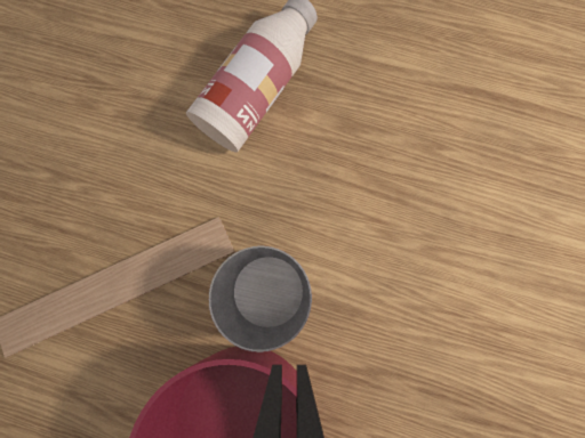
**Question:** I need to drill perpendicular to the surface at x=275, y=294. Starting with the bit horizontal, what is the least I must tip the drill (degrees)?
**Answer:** 90°

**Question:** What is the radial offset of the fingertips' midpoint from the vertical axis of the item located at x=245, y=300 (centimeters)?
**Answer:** 2.9 cm

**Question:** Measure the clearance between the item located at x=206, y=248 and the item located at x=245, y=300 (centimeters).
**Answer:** 1.5 cm

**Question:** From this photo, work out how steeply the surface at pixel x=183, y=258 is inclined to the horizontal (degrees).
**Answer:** 0°

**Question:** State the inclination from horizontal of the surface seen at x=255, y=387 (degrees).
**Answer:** 0°

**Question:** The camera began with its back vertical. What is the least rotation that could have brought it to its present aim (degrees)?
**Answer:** 81°

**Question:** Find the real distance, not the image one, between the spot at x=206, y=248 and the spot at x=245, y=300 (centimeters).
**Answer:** 5.7 cm

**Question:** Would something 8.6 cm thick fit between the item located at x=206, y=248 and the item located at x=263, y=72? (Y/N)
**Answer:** N

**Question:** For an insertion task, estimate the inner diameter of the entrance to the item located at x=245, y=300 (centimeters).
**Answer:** 6.8 cm

